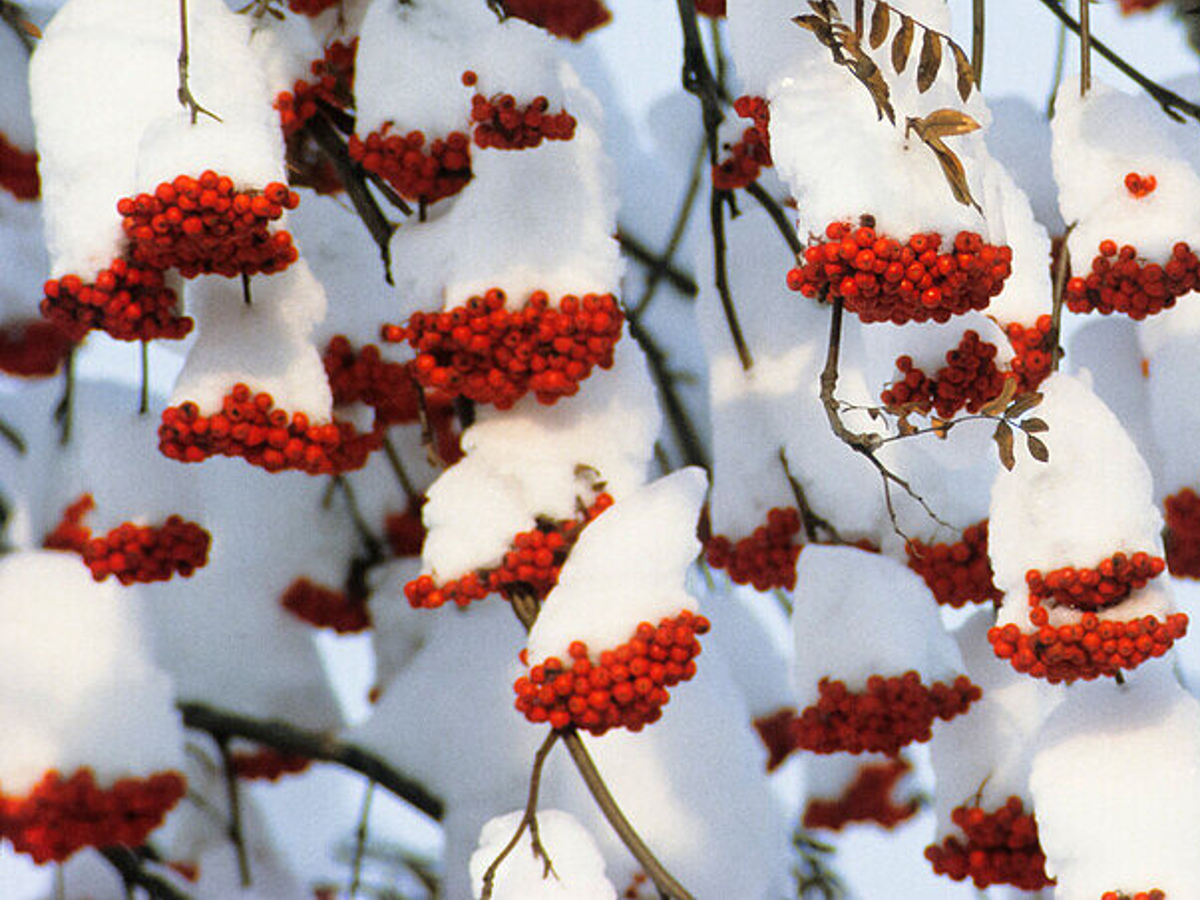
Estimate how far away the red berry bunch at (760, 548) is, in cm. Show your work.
Opposite edges: (706, 545), (802, 545)
True size ≈ 4.4 cm
Apparent size = 802 − 706 = 96 px
Focal length ≈ 14750 px
Depth = focal length × true size / apparent size = 14750 × 4.4 / 96 = 676.0 cm
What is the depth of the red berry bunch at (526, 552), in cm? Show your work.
Opposite edges: (405, 596), (613, 500)
True size ≈ 10.1 cm
Apparent size = √((613 − 405)² + (596 − 500)²) = 229 px
Depth = focal length × true size / apparent size = 14750 × 10.1 / 229 = 650.5 cm
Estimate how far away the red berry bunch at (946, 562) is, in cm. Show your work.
Opposite edges: (907, 560), (987, 546)
True size ≈ 3.7 cm
Apparent size = √((987 − 907)² + (560 − 546)²) = 81 px
Depth = focal length × true size / apparent size = 14750 × 3.7 / 81 = 673.8 cm
